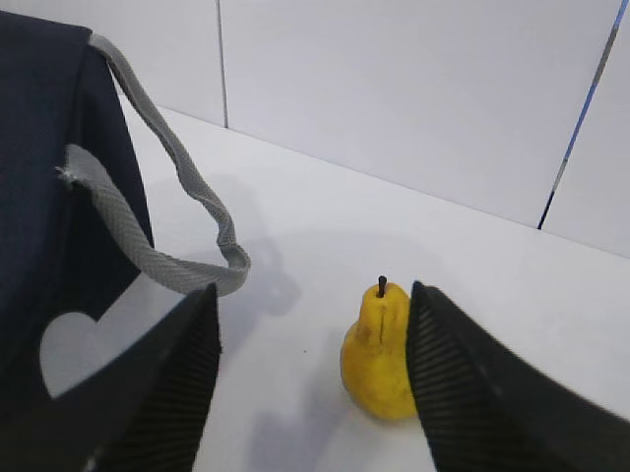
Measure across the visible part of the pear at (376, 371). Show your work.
Actual size ≈ 8.1 cm
Opposite edges: (371, 287), (380, 419)
Apparent size = √((380 − 371)² + (419 − 287)²) = 132 px
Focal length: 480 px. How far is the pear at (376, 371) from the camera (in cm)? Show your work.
Distance from the camera = focal length × actual size ÷ apparent size = 480 × 8.1 ÷ 132 = 29.5 cm
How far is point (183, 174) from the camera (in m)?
0.275
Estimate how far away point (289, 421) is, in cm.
30.0
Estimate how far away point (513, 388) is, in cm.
7.6
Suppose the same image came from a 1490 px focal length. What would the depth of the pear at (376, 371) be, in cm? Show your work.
Distance from the camera = focal length × actual size ÷ apparent size = 1490 × 8.1 ÷ 132 = 91.4 cm
